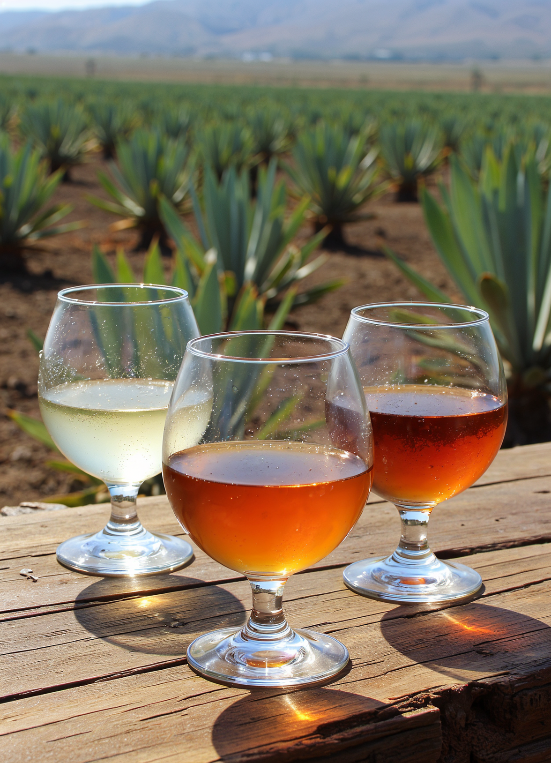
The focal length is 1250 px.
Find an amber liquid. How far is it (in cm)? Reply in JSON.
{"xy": [266, 502], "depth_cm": 46.0}
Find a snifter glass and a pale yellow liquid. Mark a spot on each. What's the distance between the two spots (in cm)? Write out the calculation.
Snifter glass: pixel (266, 483), depth: about 46.1 cm
Pale yellow liquid: pixel (115, 426), depth: about 56.9 cm
Difference in the image plane: about 7.2 cm
Depth difference = 56.9 - 46.1 = 10.8 cm
Distance = sqrt(difference in the image plane^2 + depth difference^2) = sqrt(7.2^2 + 10.8^2) = 13.0 cm
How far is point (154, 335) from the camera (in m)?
0.585
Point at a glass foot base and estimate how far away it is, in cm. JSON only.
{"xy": [267, 658], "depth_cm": 49.6}
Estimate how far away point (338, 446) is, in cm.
47.6
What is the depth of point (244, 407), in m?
0.476
